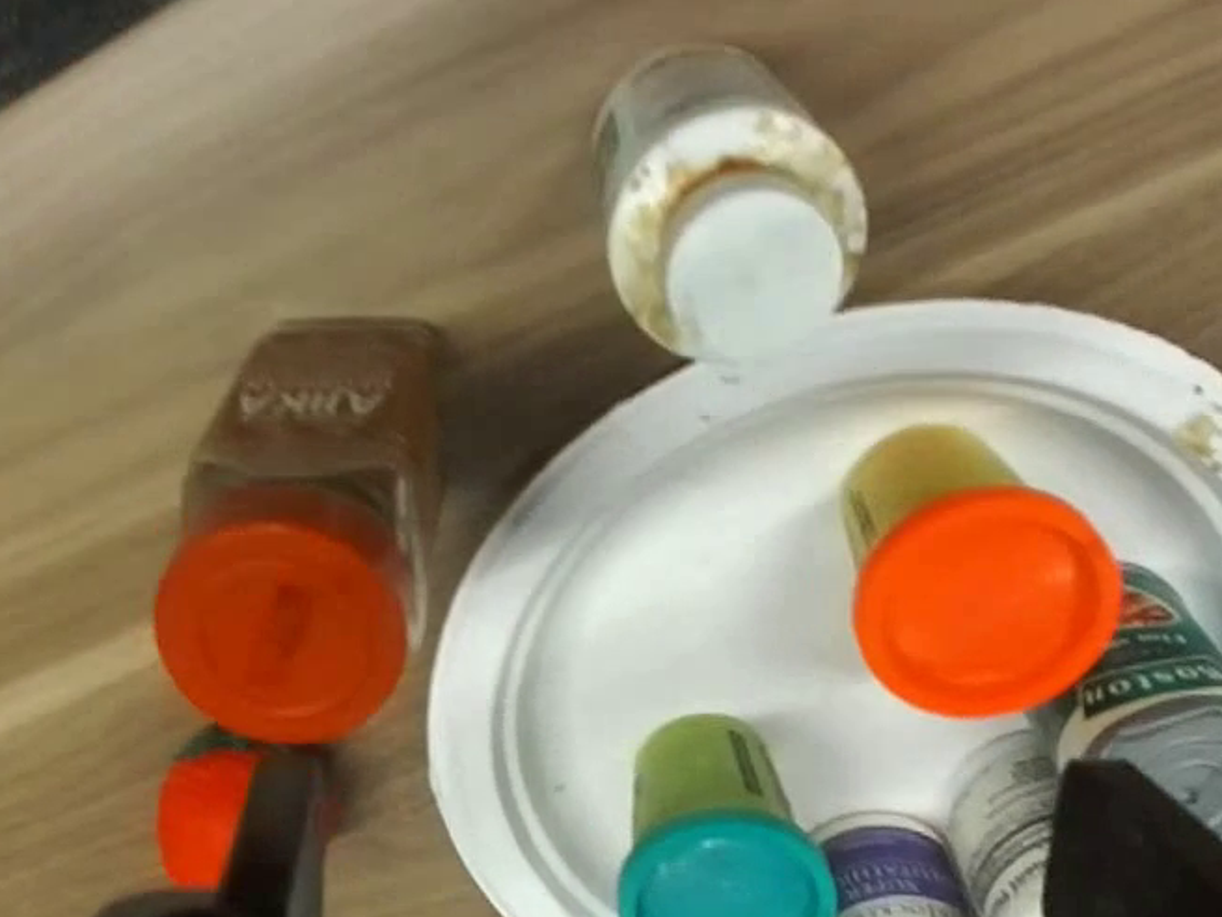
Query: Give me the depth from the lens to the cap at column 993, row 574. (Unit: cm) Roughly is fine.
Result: About 27 centimeters.
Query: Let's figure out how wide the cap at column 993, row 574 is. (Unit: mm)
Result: About 51 millimeters.
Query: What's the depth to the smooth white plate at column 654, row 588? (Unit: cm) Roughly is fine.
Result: About 34 centimeters.
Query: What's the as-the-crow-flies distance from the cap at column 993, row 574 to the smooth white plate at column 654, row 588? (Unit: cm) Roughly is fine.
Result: About 9 centimeters.
